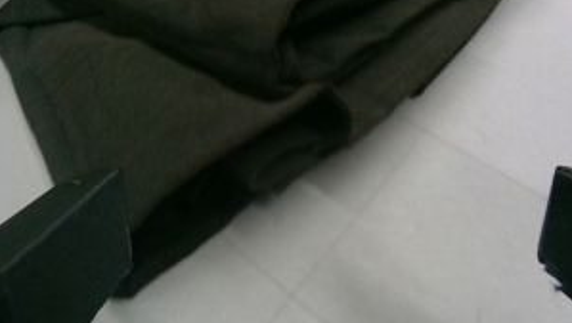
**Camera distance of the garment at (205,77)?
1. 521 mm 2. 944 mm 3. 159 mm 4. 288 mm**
3.

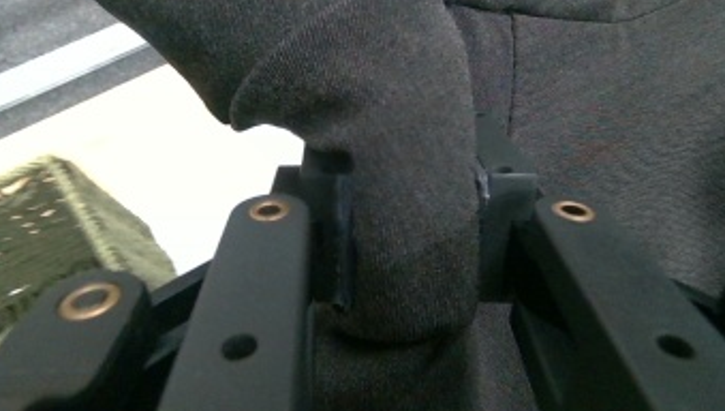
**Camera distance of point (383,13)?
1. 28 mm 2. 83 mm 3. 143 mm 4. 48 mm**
2.

